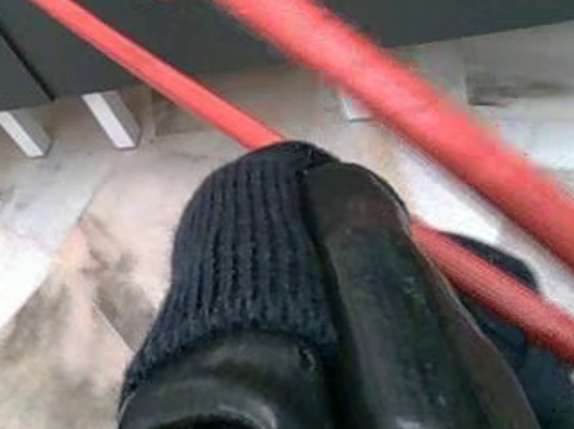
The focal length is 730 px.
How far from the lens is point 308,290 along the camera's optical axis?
64 mm

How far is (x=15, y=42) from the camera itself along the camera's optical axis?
2.887 ft

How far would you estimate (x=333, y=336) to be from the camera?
0.06 m

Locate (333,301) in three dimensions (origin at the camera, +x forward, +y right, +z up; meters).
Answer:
(0.065, 0.004, -0.007)

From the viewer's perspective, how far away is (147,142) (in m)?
1.16

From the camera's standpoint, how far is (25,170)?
1217mm

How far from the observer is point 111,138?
1.17 m

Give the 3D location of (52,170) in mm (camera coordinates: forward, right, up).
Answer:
(1194, -401, 75)

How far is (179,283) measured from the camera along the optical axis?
0.217 feet

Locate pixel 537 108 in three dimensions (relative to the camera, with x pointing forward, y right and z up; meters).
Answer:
(0.958, 0.321, 0.140)

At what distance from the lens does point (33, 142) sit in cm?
119.2

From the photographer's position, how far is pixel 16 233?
1136 mm
